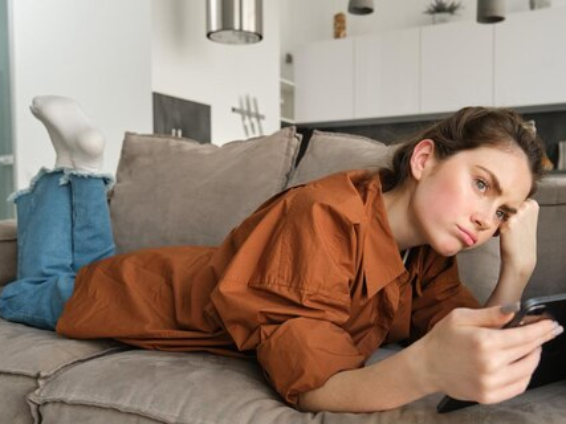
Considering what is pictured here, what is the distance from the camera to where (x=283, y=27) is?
18.8 feet

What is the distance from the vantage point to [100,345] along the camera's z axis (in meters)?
1.24

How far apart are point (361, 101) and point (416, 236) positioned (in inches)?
170

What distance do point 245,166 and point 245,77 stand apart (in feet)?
9.57

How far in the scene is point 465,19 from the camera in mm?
5171

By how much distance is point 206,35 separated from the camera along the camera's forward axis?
4017 millimetres

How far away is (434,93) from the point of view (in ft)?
16.4

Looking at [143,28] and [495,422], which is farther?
[143,28]

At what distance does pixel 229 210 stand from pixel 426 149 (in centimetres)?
68

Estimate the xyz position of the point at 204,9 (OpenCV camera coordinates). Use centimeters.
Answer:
(-46, -121, 405)

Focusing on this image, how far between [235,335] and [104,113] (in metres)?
3.08

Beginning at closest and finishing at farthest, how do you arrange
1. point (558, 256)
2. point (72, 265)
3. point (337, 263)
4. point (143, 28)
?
point (337, 263)
point (558, 256)
point (72, 265)
point (143, 28)

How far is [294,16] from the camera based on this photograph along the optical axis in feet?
19.0

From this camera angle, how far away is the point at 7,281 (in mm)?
1934

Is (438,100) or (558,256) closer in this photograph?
(558,256)

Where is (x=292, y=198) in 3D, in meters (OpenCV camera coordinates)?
(0.01, -0.02, 1.02)

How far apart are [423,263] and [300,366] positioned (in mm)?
474

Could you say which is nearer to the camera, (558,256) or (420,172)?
(420,172)

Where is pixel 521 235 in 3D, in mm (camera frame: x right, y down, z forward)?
(399, 39, 1117)

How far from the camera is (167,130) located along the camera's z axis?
379 centimetres

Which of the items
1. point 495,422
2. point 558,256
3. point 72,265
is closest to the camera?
point 495,422

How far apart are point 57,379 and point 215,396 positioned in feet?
0.99

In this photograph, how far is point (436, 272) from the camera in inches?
49.1
